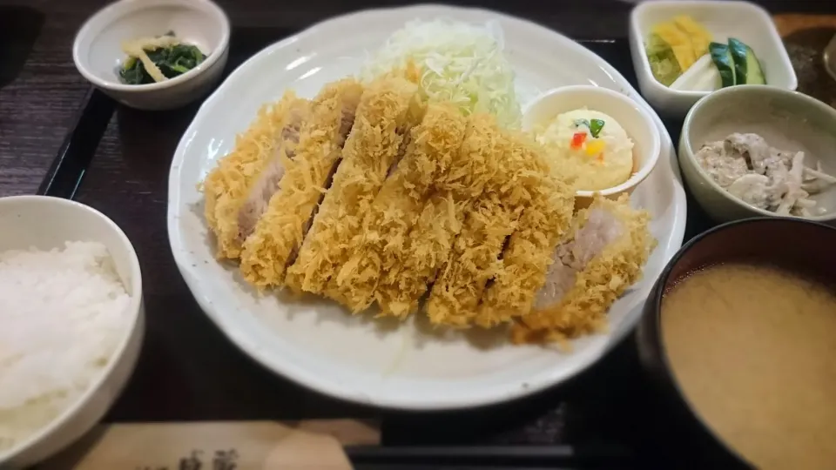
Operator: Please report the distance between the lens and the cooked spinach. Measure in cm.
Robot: I'd say 45.8 centimeters.
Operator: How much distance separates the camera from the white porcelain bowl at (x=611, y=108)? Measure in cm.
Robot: I'd estimate 43.6 centimeters.
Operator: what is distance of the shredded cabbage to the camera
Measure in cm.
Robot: Approximately 45.8 centimeters.
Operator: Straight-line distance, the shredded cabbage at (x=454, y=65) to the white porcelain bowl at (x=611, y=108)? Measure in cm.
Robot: roughly 9.0 centimeters
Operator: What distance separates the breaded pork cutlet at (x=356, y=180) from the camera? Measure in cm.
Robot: 36.1 centimeters.
